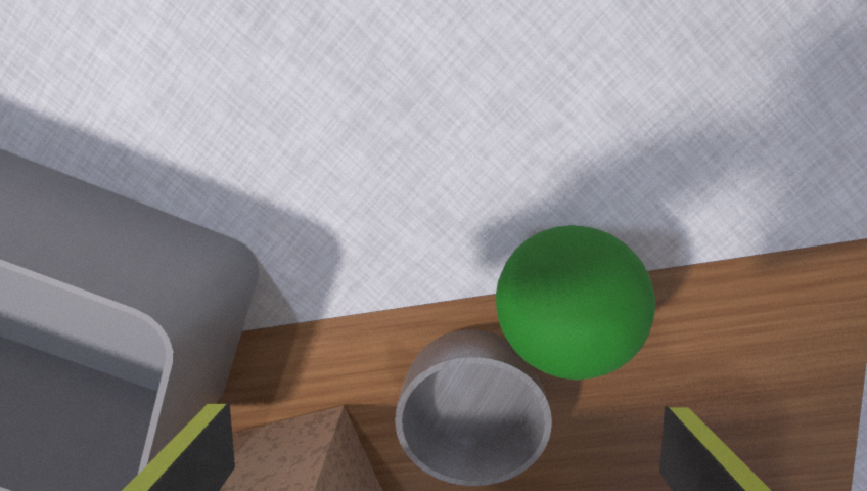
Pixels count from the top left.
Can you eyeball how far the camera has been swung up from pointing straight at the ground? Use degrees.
approximately 19°
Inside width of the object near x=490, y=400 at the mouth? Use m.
approximately 0.052 m
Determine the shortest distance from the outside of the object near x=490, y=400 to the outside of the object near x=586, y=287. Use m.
approximately 0.007 m
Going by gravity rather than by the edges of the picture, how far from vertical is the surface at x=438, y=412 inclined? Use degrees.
approximately 90°
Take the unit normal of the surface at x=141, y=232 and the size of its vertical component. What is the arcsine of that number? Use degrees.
approximately 0°
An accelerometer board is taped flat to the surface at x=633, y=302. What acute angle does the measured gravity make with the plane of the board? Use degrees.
approximately 53°
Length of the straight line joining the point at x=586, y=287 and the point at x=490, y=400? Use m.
approximately 0.081 m
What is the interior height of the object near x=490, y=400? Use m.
approximately 0.018 m
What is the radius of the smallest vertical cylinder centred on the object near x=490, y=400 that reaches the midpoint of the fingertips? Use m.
approximately 0.051 m
